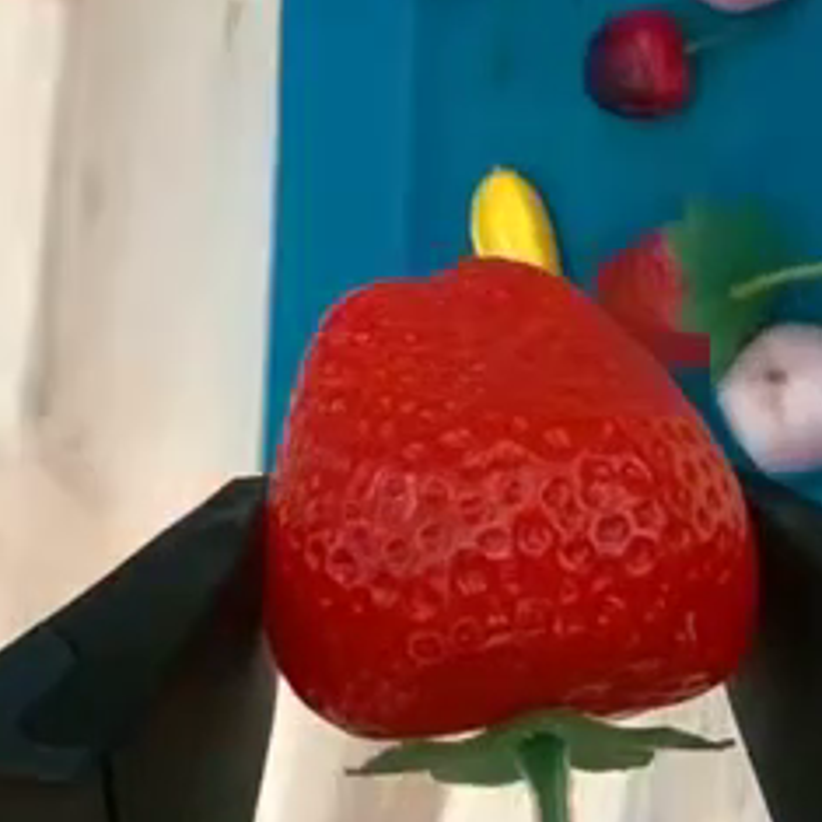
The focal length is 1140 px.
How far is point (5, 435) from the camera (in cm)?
31.4
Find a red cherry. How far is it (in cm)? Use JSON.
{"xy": [634, 57], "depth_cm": 24.4}
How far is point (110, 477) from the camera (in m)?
0.31
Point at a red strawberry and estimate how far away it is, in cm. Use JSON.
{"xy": [508, 547], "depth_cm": 8.3}
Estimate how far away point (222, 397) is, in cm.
29.6
